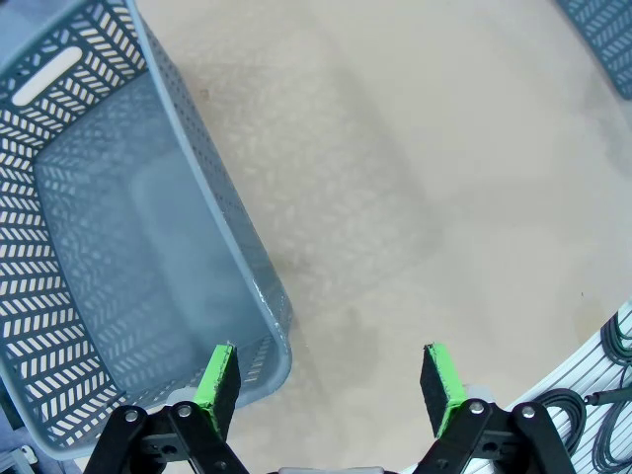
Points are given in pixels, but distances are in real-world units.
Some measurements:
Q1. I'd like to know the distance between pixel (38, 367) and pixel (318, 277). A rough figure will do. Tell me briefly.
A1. ~25 cm

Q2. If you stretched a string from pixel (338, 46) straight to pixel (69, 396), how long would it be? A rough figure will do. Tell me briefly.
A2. Best guess: 40 cm.

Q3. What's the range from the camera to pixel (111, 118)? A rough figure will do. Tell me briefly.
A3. Estimated at 30 cm.

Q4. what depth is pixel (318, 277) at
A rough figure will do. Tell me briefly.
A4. Approximately 30 cm.

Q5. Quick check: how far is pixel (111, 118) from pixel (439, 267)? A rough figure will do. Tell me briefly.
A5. approx 34 cm

